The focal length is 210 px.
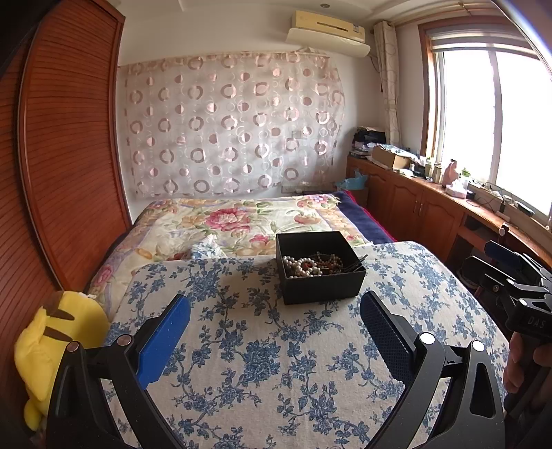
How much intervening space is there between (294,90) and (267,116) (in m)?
0.398

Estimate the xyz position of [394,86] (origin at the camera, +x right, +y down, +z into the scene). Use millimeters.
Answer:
(1216, -1526, 1531)

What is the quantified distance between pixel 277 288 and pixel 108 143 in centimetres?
122.5

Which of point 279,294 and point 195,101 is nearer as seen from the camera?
point 279,294

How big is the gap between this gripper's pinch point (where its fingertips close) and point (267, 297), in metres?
0.216

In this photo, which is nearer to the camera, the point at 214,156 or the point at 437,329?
the point at 437,329

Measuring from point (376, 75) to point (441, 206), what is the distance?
179.2 centimetres

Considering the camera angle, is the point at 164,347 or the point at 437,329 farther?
the point at 437,329

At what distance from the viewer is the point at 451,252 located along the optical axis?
1.054m

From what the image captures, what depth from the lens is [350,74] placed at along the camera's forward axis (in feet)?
5.698

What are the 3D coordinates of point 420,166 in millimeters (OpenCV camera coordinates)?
(1301, -619, 1519)

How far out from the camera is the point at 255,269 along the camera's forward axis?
39.5 cm

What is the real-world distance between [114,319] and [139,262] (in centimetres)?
55.1

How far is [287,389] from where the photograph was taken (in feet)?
0.660

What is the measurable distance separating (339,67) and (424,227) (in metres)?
1.837

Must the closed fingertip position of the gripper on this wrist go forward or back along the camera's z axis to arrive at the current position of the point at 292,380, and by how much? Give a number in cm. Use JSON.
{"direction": "forward", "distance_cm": 8.1}

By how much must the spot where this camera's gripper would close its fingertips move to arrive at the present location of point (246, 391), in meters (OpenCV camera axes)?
(-0.034, 0.147, 0.067)

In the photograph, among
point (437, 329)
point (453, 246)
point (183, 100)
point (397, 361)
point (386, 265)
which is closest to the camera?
point (397, 361)

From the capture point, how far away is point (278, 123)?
6.258ft

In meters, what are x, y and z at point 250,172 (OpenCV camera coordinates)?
(-0.261, -0.635, 2.100)

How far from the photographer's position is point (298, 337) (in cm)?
26.8

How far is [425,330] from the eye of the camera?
0.252m

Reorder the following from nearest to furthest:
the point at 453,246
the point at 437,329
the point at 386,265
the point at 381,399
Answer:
the point at 381,399
the point at 437,329
the point at 386,265
the point at 453,246

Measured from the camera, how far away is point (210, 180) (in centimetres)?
204.9

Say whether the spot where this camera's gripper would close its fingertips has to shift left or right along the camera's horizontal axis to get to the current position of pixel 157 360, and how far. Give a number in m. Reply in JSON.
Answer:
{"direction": "left", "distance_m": 0.050}

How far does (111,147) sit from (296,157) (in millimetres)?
1720

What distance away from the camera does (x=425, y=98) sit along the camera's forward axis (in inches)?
51.80
